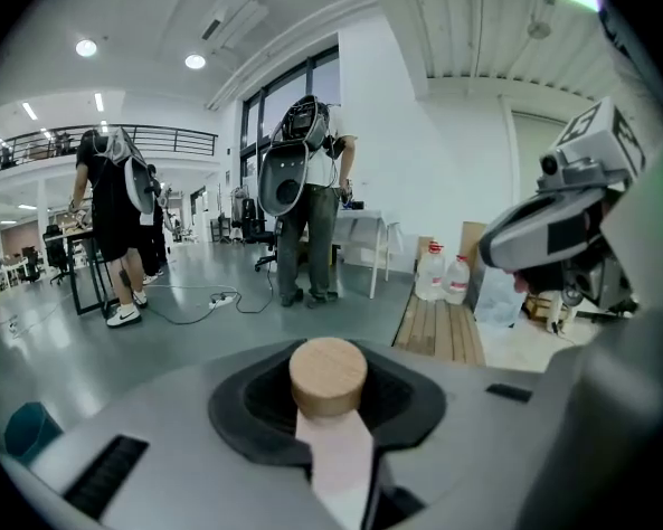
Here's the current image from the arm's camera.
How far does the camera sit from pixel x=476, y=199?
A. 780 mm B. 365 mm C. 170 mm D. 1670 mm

D. 1670 mm

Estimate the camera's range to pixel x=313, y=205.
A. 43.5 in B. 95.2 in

A. 43.5 in

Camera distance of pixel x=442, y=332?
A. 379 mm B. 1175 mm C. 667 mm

B. 1175 mm

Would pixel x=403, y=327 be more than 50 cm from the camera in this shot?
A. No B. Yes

B. Yes

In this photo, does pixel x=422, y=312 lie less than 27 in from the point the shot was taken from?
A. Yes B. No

B. No

